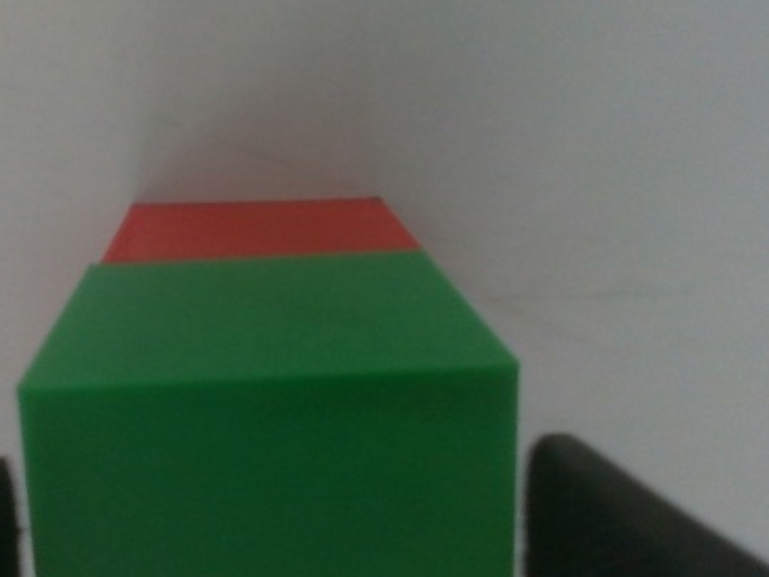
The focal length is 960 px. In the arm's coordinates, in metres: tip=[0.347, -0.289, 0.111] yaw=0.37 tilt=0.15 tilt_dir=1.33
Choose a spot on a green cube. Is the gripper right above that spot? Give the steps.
Green cube: pixel (273, 449)
Spot straight below the gripper: (282, 526)
Offset right in the image ≈ -0.002 m
Offset up in the image ≈ 0.017 m
Image right, in the arm's axes = (cos(yaw), sin(yaw)) = (cos(0.37), sin(0.37)) = (0.932, 0.362)
Image up, in the arm's axes = (-sin(yaw), cos(yaw)) = (-0.362, 0.932)
Move = offset right × image right + offset up × image up = -0.002 × (0.932, 0.362) + 0.017 × (-0.362, 0.932) = (-0.008, 0.015) m
Target = tip + move = (0.347, -0.289) + (-0.008, 0.015) = (0.339, -0.274) m
Length of the move = √((-0.008)² + 0.015²) = 0.017 m
Lined up (within 0.02 m)? 0.017 < 0.02, so yes
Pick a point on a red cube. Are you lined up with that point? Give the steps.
Red cube: pixel (256, 231)
Spot straight below the gripper: (282, 526)
Offset right in the image ≈ 0.003 m
Offset up in the image ≈ 0.027 m
Image right, in the arm's axes = (cos(yaw), sin(yaw)) = (cos(0.37), sin(0.37)) = (0.932, 0.362)
Image up, in the arm's axes = (-sin(yaw), cos(yaw)) = (-0.362, 0.932)
Move = offset right × image right + offset up × image up = 0.003 × (0.932, 0.362) + 0.027 × (-0.362, 0.932) = (-0.007, 0.026) m
Target = tip + move = (0.347, -0.289) + (-0.007, 0.026) = (0.340, -0.263) m
Length of the move = √((-0.007)² + 0.026²) = 0.027 m
Lined up (within 0.02 m)? 0.027 ≥ 0.02, so no
